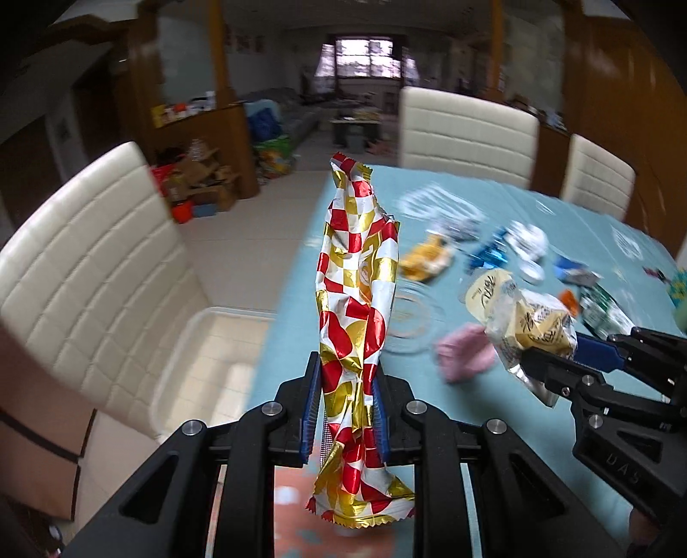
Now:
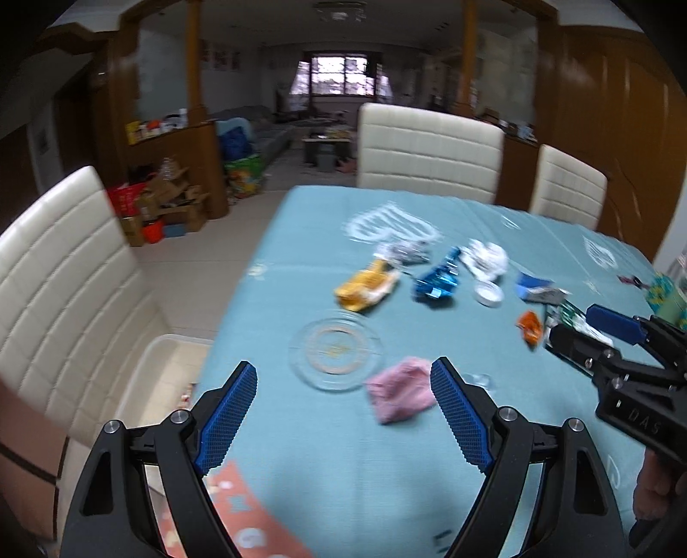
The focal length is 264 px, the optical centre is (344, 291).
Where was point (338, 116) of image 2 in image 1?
[365, 98]
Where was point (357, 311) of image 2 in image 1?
[420, 281]
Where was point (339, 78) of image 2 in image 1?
[365, 61]
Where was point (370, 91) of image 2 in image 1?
[397, 74]
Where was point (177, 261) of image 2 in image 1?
[208, 240]
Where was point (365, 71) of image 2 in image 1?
[390, 54]
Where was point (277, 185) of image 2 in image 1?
[307, 166]
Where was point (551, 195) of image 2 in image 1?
[582, 184]
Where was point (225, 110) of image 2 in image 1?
[251, 92]
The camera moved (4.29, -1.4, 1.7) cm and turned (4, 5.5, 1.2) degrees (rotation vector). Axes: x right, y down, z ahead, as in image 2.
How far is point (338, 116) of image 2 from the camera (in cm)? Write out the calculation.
Same point in image 1: (365, 98)
Lens distortion: too large to triangulate
Estimated depth: about 470.0 cm
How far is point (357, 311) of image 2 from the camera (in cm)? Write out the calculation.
Same point in image 1: (420, 281)
Lens distortion: small
Without the rotation = (420, 281) rotated by (-4, -5.5, -1.2) degrees = (393, 298)
Disparity in x = 393 - 357 = 36 px
Pixels from centre = 393 - 344 = 49 px
Depth = (focal length * move right - pixels from centre * move ahead) / disparity = (264 * 4.29 - 49 * 1.7) / 36 = (1132.56 - 83.3) / 36 = 1049.26 / 36 = 29.1 cm
